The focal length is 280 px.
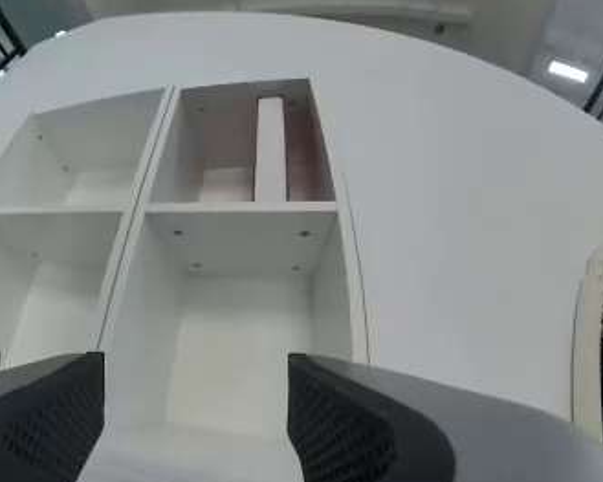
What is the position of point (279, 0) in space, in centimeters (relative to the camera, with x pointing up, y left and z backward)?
(297.0, 5.1, -281.6)

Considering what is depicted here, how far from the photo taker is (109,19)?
1407 mm

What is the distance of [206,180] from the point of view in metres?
0.66

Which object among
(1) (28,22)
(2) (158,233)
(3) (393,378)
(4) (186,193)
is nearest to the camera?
(3) (393,378)

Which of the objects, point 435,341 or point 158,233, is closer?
point 158,233

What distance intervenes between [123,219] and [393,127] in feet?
2.52

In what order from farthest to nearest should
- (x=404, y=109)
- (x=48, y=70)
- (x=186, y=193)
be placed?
(x=48, y=70), (x=404, y=109), (x=186, y=193)

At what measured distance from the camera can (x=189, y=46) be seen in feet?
3.43

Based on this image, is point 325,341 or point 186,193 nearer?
point 325,341

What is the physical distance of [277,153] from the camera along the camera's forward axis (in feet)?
1.39

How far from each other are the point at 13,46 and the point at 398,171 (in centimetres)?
291.0

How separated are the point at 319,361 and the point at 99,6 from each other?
12.101ft

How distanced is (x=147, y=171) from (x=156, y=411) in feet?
1.28

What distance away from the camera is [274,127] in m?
0.46

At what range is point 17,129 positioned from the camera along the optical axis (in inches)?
15.10

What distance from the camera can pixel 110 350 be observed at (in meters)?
0.25

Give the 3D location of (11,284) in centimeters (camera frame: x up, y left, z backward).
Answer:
(-12.2, 63.1, -39.8)

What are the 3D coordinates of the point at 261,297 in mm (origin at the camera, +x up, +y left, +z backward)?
(-108, 73, -524)

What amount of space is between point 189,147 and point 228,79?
0.17m

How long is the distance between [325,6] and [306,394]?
465.1 cm

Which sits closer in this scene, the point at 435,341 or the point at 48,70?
the point at 435,341

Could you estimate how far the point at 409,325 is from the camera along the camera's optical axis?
21.44 inches

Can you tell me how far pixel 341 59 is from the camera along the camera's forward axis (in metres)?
1.00
